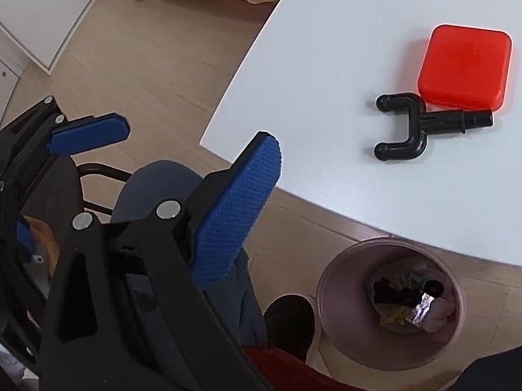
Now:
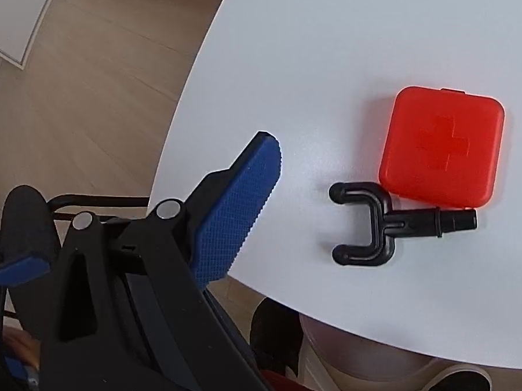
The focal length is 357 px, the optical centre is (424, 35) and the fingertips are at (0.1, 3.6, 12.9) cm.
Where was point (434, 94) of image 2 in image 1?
[461, 29]
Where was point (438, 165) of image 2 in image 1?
[463, 72]
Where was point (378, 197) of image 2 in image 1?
[416, 101]
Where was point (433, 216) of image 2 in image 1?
[458, 115]
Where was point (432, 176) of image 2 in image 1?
[458, 81]
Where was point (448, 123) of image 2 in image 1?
[470, 46]
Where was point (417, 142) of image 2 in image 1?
[447, 58]
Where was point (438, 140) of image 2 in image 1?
[463, 56]
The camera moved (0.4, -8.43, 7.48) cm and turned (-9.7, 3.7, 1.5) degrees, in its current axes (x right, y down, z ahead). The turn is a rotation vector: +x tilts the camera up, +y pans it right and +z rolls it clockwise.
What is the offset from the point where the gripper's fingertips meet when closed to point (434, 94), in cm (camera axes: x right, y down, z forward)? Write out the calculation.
Same point in image 1: (461, 29)
Lens distortion: small
Without the rotation = (461, 29) rotated by (9.7, -3.7, -1.5) degrees = (437, -33)
Parallax in y = -33 − 94 = -127 px
Pixels from centre = -33 − 35 = -68 px
Depth = (focal length × move down − pixels from centre × move ahead) / parallax = (357 × (-8.43) − (-68) × 7.48) / (-127) = (-3009.51 − (-508.64)) / (-127) = -2500.87 / (-127) = 19.7 cm
Right of the camera = (x − centre x) × depth / focal length = (434 − 424) × 19.7 / 357 = 0.6 cm
Down from the camera = (y − centre y) × depth / focal length = (94 − 35) × 19.7 / 357 = 3.3 cm
From the fingertips = (right, down, depth) − fingertips = (0.6, 3.3, 19.7) − (0.1, 3.6, 12.9) = (0.5, -0.3, 6.8) cm
Between the fingers? no
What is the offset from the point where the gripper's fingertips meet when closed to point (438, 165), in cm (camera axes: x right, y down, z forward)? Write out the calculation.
Same point in image 1: (463, 72)
Lens distortion: small
Without the rotation = (463, 72) rotated by (9.7, -3.7, -1.5) degrees = (440, 11)
Parallax in y = 11 − 165 = -154 px
Pixels from centre = 11 − 35 = -24 px
Depth = (focal length × move down − pixels from centre × move ahead) / parallax = (357 × (-8.43) − (-24) × 7.48) / (-154) = (-3009.51 − (-179.52)) / (-154) = -2829.99 / (-154) = 18.4 cm
Right of the camera ≈ 0.8 cm
Down from the camera ≈ 7.1 cm
From the fingertips = (right, down, depth) − fingertips = (0.8, 7.1, 18.4) − (0.1, 3.6, 12.9) = (0.7, 3.5, 5.5) cm
Between the fingers? no
